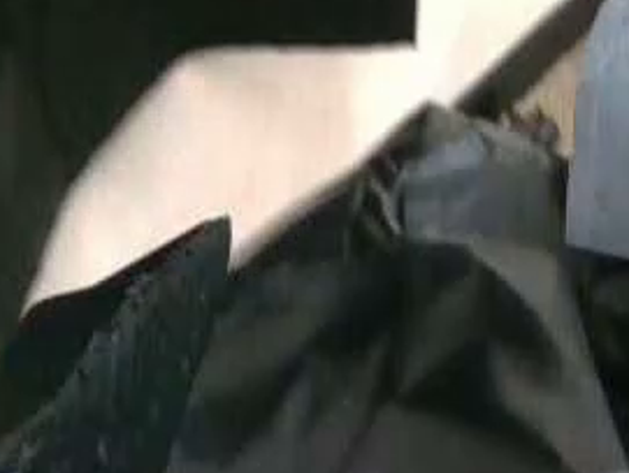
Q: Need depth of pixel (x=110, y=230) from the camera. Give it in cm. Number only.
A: 44.9
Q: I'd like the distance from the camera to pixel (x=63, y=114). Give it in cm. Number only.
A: 36.1
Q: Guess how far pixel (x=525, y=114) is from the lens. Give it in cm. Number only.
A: 72.2
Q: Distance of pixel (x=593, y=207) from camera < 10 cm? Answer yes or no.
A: no
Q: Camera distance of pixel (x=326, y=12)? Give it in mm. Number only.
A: 427
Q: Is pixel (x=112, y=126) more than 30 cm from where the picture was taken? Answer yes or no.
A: yes
